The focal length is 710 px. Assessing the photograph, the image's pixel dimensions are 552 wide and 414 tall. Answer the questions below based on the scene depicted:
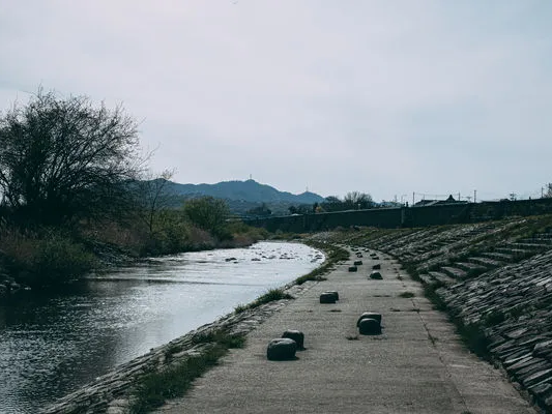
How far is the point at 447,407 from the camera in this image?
22.7ft

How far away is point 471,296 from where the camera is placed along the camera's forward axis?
50.1ft

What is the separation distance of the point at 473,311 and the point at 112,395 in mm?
7640

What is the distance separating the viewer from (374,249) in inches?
2127

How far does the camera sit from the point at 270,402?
7.22 m

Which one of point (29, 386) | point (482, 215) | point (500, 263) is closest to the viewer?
point (29, 386)

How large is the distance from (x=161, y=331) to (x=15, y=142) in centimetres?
2646

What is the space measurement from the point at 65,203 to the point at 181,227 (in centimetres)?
2385

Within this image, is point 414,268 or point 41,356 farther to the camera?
point 414,268

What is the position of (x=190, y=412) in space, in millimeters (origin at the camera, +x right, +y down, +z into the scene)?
(-828, 1980, 6869)

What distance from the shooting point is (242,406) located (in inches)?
279

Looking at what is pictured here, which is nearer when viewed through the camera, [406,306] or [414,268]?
[406,306]

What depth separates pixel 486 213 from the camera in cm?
5981

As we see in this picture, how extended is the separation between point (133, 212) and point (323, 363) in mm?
36292

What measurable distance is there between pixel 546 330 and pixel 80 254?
26.2 metres

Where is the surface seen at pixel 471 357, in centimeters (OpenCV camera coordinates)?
(270, 208, 978)

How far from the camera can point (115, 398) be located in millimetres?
7918

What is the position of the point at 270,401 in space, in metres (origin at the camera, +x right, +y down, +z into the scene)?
(-0.05, 1.98, 7.26)

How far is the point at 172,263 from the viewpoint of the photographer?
44.7m

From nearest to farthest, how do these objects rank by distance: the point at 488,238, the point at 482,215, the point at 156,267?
the point at 488,238 < the point at 156,267 < the point at 482,215

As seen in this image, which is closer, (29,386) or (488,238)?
(29,386)

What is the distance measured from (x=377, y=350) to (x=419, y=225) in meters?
66.5

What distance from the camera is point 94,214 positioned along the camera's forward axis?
1695 inches
